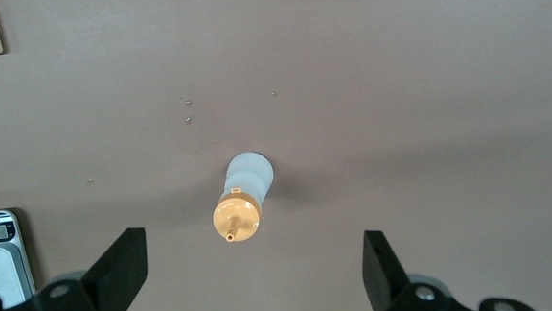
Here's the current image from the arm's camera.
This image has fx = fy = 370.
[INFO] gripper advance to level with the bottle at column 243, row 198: 25.2 cm
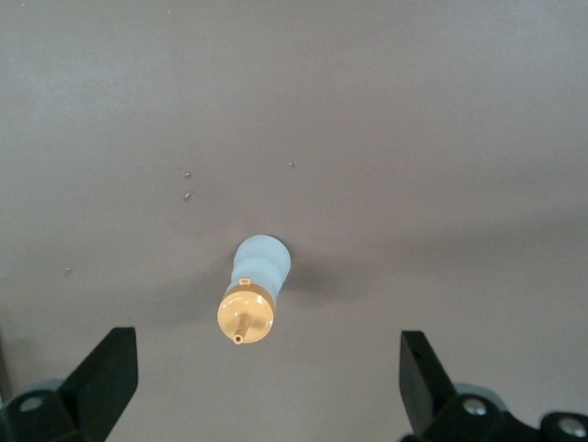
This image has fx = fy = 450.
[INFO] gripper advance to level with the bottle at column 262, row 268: 30.8 cm
